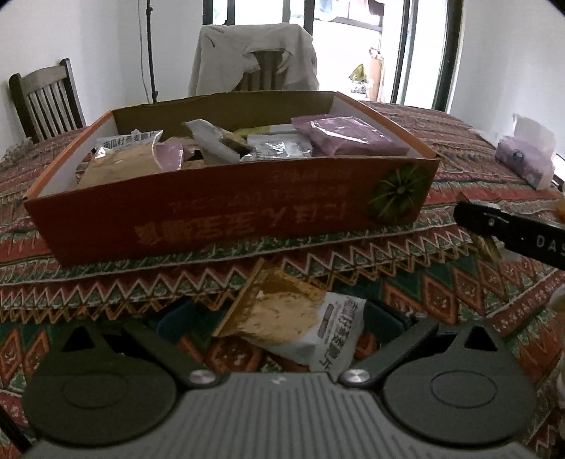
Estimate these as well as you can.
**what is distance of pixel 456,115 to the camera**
Approx. 214.4 centimeters

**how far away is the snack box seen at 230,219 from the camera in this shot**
Approx. 17.5 centimeters

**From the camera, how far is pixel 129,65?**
Approx. 127.2 centimeters

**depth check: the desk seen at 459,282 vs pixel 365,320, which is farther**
The desk seen at 459,282

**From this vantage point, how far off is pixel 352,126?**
Approx. 22.5 centimeters

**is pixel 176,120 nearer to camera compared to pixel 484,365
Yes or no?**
No

